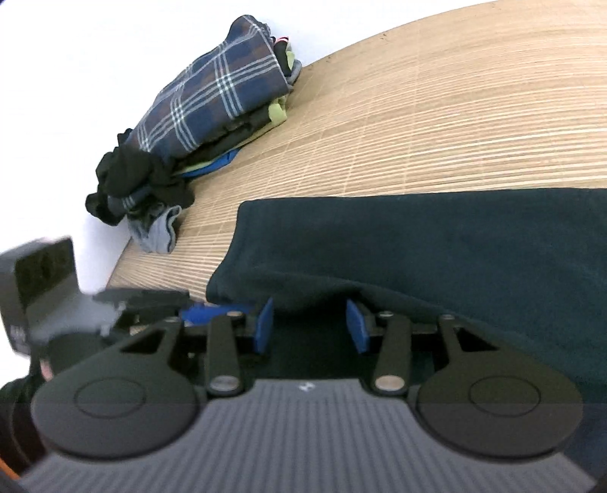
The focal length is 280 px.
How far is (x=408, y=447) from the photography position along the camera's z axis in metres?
0.04

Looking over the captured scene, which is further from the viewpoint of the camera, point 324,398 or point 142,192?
point 142,192

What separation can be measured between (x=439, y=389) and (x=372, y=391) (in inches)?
0.60

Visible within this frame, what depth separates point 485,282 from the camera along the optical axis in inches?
5.59

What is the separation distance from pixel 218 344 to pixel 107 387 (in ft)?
0.12

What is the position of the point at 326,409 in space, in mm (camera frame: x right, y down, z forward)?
(4, 32, 51)

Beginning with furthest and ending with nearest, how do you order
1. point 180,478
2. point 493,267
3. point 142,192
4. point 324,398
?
point 142,192 > point 493,267 > point 324,398 > point 180,478

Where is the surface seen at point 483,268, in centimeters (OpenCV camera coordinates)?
(10.5, 1.1, 14.7)

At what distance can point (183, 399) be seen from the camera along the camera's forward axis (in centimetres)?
5.0

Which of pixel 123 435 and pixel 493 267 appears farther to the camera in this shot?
pixel 493 267

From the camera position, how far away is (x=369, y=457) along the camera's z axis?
3.9 cm

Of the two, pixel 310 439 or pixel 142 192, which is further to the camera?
pixel 142 192

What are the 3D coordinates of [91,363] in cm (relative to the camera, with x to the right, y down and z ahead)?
(-5.9, 3.1, 5.6)

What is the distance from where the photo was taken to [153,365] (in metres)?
0.06

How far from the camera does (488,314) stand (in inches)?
5.18

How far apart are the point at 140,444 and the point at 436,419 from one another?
0.190 ft

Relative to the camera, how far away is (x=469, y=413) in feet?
0.14

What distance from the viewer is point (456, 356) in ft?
0.21

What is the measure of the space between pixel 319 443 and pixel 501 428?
0.04m

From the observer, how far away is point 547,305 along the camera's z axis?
11.0cm

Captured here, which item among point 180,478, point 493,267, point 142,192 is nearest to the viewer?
point 180,478

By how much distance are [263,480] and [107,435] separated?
0.107 feet

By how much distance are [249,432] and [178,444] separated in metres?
0.01
